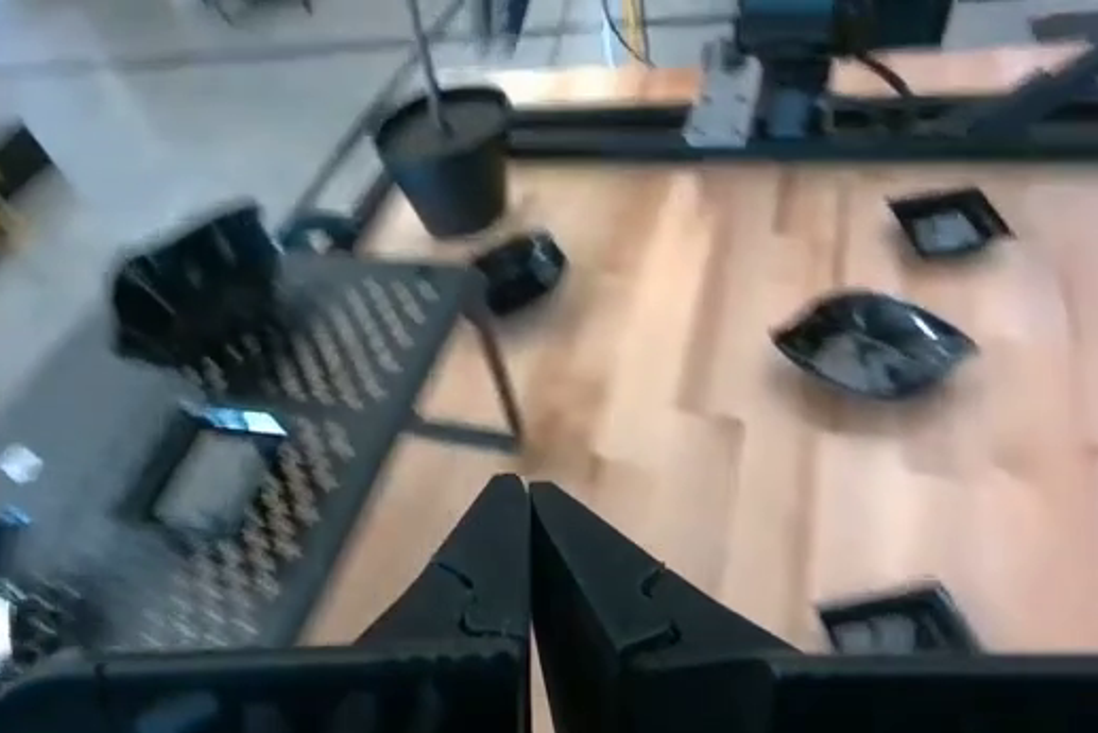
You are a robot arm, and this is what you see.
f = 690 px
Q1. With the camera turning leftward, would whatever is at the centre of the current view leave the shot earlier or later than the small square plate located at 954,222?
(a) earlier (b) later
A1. b

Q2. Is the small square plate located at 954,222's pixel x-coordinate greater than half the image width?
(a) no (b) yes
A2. b

